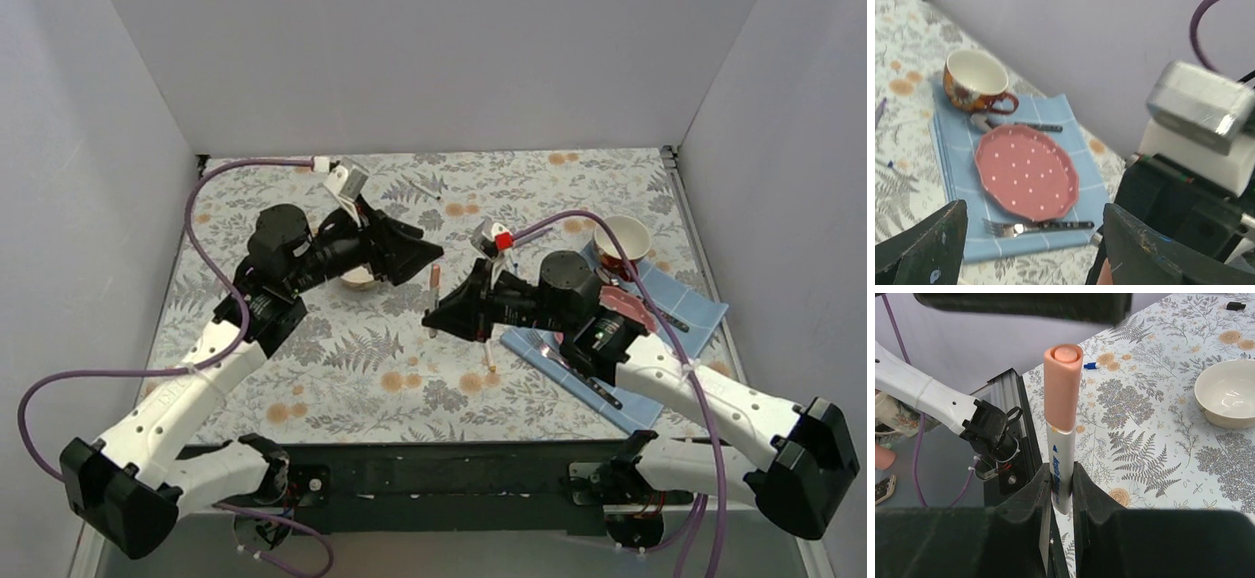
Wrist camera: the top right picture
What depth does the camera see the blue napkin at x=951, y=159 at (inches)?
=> The blue napkin at x=951, y=159 sits about 21.3 in away.
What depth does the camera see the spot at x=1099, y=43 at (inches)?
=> The spot at x=1099, y=43 sits about 28.9 in away.
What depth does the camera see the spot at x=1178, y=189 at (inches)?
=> The spot at x=1178, y=189 sits about 7.5 in away.
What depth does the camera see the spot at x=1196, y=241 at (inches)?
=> The spot at x=1196, y=241 sits about 7.0 in away.
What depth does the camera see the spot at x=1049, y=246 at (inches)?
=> The spot at x=1049, y=246 sits about 21.2 in away.
